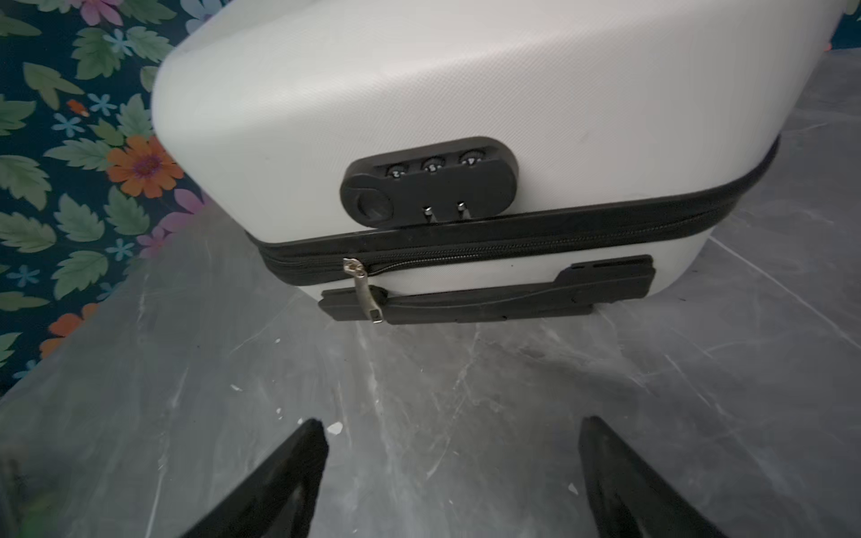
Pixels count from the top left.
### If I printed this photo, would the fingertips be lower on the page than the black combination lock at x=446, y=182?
yes

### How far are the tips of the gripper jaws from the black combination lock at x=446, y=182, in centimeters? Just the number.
8.6

